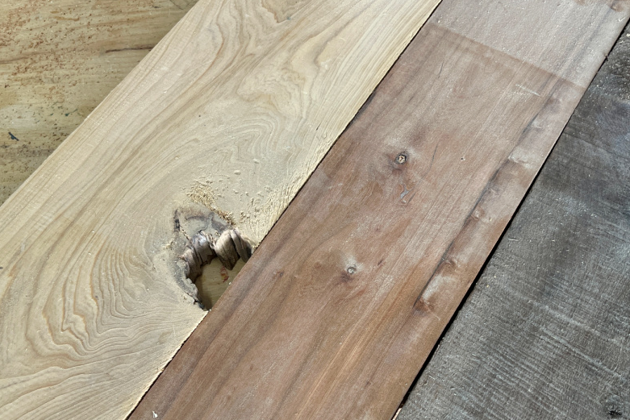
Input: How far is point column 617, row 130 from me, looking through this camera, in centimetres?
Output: 52.9
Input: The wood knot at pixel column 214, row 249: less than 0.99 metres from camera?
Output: Yes
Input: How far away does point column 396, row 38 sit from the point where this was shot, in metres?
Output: 0.557
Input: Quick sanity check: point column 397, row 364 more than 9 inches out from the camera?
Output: Yes
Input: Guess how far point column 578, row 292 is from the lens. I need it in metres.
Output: 0.477
